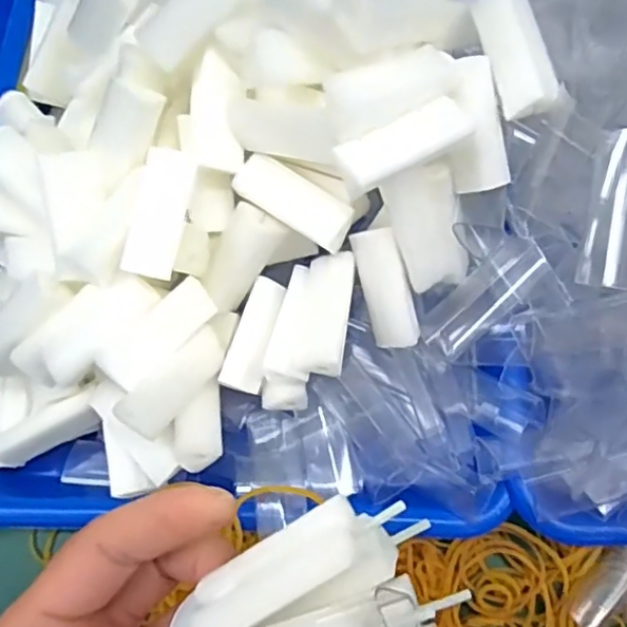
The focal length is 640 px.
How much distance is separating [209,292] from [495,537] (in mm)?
161

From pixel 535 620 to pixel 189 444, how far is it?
0.164m

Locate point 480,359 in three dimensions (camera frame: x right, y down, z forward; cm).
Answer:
(7.1, 1.9, 26.5)

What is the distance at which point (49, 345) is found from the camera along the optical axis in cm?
24.8

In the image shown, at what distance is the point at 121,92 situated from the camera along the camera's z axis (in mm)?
237

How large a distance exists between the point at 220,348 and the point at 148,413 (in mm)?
39

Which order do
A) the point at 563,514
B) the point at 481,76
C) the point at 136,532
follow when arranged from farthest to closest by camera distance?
the point at 563,514 > the point at 481,76 > the point at 136,532

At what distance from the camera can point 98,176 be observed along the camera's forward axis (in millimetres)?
244

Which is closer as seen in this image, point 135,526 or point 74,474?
point 135,526

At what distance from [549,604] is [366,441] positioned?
0.344ft

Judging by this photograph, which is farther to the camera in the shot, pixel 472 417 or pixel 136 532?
pixel 472 417

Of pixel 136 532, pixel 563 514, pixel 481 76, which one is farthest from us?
pixel 563 514

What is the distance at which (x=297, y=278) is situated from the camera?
25.6 cm

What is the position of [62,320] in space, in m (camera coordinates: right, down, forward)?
(-0.091, 0.003, 0.248)

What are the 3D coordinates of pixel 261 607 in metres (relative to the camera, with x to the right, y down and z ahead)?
(-0.012, 0.070, 0.154)

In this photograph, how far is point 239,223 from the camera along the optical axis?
0.818 feet

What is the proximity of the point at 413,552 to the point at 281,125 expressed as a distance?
0.181 metres

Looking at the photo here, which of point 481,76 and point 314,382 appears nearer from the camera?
point 481,76

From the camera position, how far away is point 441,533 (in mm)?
263

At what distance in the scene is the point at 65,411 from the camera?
274 millimetres

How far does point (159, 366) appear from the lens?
9.45 inches

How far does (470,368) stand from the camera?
0.875ft

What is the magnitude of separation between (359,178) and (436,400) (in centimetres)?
11.1
